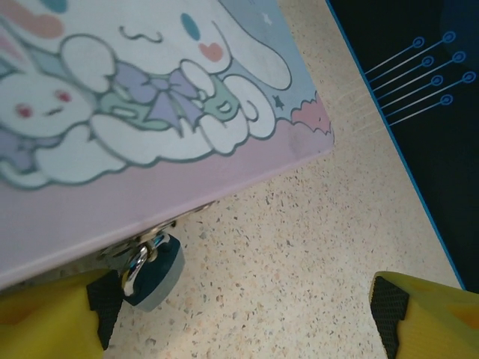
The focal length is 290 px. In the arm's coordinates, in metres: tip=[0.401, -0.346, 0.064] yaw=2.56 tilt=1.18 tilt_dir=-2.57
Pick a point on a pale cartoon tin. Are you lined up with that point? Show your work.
Pale cartoon tin: pixel (150, 112)
Going straight down, the gripper lands at: (162, 301)
Offset right in the image ≈ -0.051 m
Offset up in the image ≈ 0.023 m
Image right, in the arm's axes = (cos(yaw), sin(yaw)) = (cos(2.56), sin(2.56)) = (-0.836, 0.549)
Image up, in the arm's axes = (-sin(yaw), cos(yaw)) = (-0.549, -0.836)
Move = offset right × image right + offset up × image up = -0.051 × (-0.836, 0.549) + 0.023 × (-0.549, -0.836) = (0.030, -0.047) m
New position = tip + move = (0.401, -0.346) + (0.030, -0.047) = (0.431, -0.393) m
Length of the move = √(0.030² + (-0.047)²) = 0.056 m
Lined up (within 0.02 m)? 0.056 ≥ 0.02, so no
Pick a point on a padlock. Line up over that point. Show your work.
Padlock: pixel (156, 267)
Going straight down, the gripper lands at: (162, 301)
Offset right in the image ≈ -0.021 m
Offset up in the image ≈ 0.005 m
Image right, in the arm's axes = (cos(yaw), sin(yaw)) = (cos(2.56), sin(2.56)) = (-0.836, 0.549)
Image up, in the arm's axes = (-sin(yaw), cos(yaw)) = (-0.549, -0.836)
Move = offset right × image right + offset up × image up = -0.021 × (-0.836, 0.549) + 0.005 × (-0.549, -0.836) = (0.015, -0.016) m
New position = tip + move = (0.401, -0.346) + (0.015, -0.016) = (0.416, -0.362) m
Length of the move = √(0.015² + (-0.016)²) = 0.022 m
Lined up before moving (within 0.02 m)? 0.022 ≥ 0.02, so no
